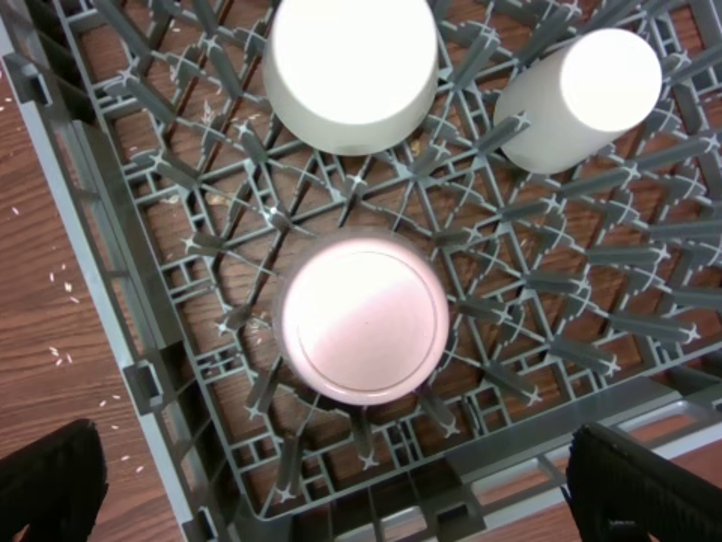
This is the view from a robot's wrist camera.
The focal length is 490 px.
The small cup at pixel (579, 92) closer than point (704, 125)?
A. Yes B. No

A.

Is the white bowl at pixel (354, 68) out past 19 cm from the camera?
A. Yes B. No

A.

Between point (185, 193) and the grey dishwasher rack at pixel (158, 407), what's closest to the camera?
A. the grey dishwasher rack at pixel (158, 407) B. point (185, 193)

A.

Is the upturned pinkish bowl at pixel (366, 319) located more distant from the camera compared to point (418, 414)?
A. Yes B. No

B.

